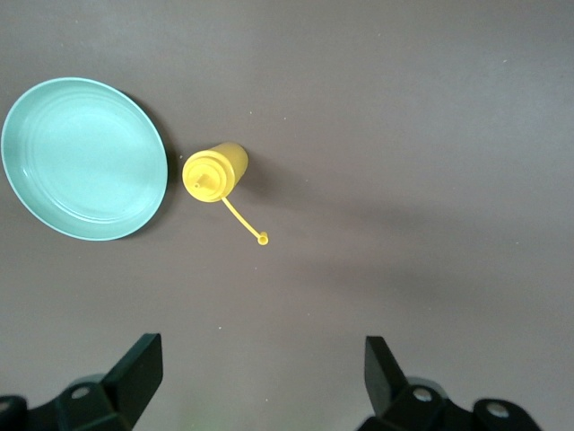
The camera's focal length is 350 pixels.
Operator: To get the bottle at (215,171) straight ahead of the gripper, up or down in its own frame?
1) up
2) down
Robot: 1
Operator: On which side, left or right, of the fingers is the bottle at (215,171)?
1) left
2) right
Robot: 1
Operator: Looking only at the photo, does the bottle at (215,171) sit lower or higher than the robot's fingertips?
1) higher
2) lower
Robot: 1
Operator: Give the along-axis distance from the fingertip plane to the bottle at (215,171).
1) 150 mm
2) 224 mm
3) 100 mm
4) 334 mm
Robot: 1
